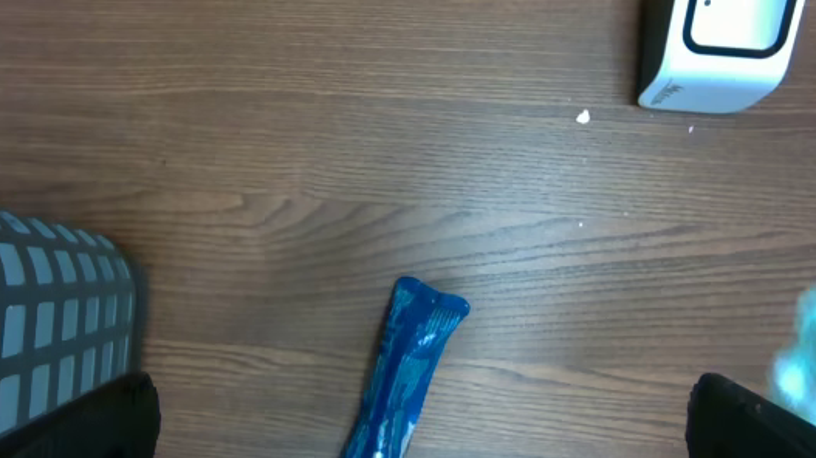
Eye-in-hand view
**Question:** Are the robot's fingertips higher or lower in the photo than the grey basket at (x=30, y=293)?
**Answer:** lower

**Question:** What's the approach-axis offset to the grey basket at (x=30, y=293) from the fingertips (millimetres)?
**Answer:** 143

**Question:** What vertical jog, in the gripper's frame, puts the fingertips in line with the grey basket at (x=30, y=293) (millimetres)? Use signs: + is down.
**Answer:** 72

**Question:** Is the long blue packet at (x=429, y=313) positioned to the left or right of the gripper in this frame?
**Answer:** right

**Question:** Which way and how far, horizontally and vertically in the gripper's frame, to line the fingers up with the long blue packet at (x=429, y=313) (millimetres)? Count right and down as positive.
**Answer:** (10, 152)

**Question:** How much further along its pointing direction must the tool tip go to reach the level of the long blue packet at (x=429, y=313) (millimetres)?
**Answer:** 237

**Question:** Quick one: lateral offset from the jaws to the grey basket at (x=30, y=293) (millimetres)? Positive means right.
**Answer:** -198

